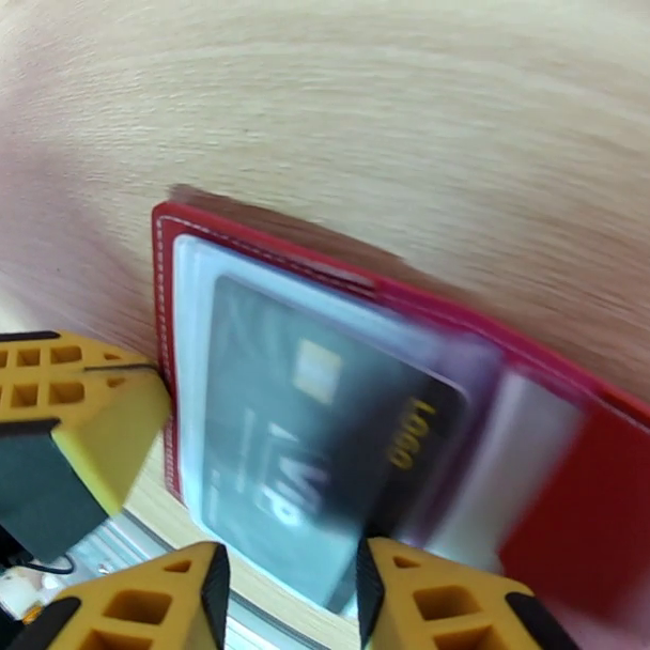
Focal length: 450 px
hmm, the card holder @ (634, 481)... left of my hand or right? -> Right
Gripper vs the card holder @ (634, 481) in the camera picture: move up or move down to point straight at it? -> Up
